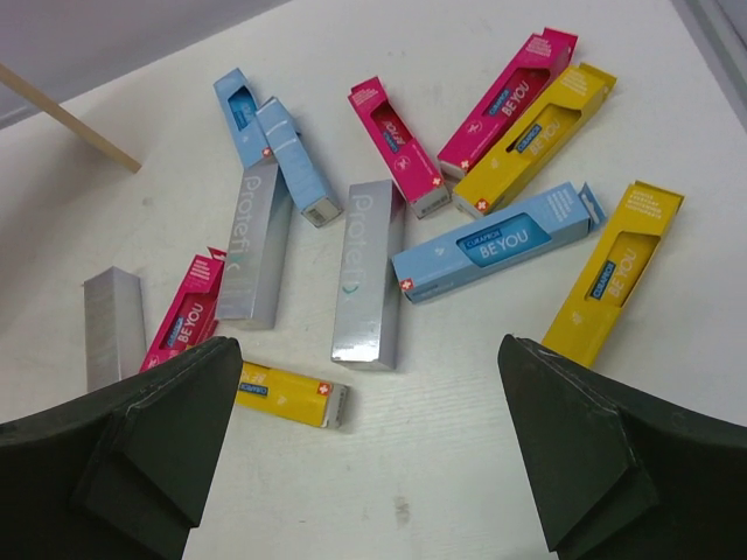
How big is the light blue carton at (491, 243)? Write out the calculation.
Actual span ≈ 17.1 cm
Opposite edges: (399, 280), (597, 201)
Apparent span = √((597 − 399)² + (280 − 201)²) = 213 px
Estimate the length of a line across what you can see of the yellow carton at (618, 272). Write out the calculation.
Actual span ≈ 4.0 cm
Opposite edges: (591, 258), (637, 283)
Apparent span = √((637 − 591)² + (283 − 258)²) = 52 px
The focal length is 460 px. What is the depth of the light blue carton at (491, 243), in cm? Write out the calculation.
Distance from the camera = focal length × actual span / apparent span = 460 × 17.1 / 213 = 36.9 cm
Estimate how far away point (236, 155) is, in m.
0.558
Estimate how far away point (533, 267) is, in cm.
38.3
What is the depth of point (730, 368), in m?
0.311
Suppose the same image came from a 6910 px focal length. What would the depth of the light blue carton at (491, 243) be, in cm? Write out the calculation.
Distance from the camera = focal length × actual span / apparent span = 6910 × 17.1 / 213 = 554.7 cm
